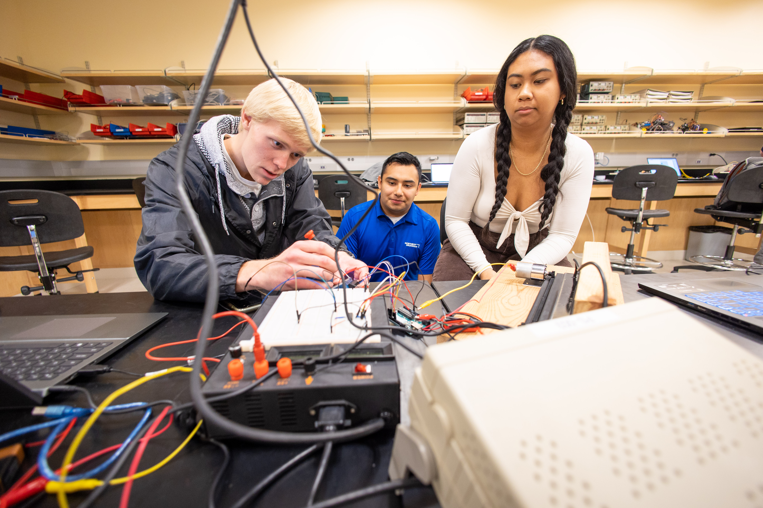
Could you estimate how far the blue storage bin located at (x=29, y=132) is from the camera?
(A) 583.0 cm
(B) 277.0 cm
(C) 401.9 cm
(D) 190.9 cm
D

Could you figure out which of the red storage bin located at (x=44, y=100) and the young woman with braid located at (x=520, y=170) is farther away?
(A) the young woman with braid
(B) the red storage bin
B

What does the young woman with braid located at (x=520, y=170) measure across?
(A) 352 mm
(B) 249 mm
A

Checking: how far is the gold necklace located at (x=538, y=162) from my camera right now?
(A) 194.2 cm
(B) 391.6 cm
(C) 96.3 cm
C

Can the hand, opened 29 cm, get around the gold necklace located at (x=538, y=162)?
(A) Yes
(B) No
A

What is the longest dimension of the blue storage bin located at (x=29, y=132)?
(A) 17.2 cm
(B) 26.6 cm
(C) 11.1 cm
B

